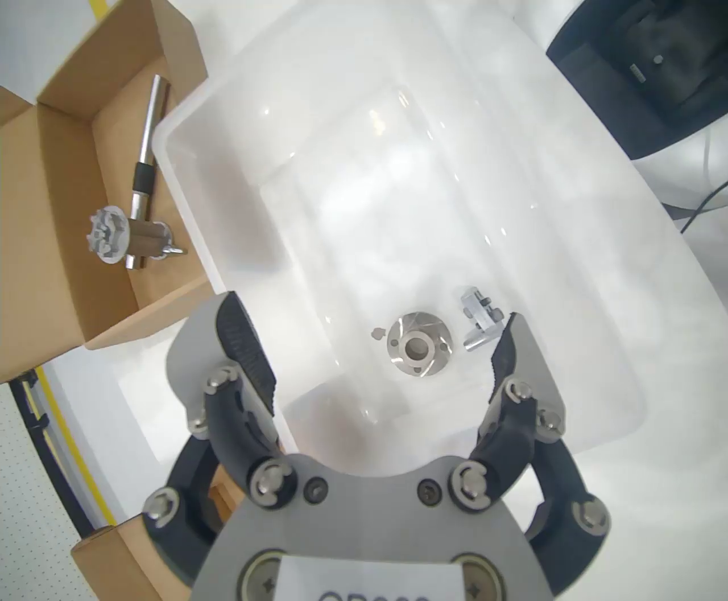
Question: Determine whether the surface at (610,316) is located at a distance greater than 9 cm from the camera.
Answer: Yes.

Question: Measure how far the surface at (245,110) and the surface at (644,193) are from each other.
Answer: The distance is about 32.7 cm.

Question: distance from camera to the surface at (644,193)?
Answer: Its depth is about 18.9 cm.

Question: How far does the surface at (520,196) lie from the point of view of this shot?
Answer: Roughly 21.2 cm from the viewpoint.

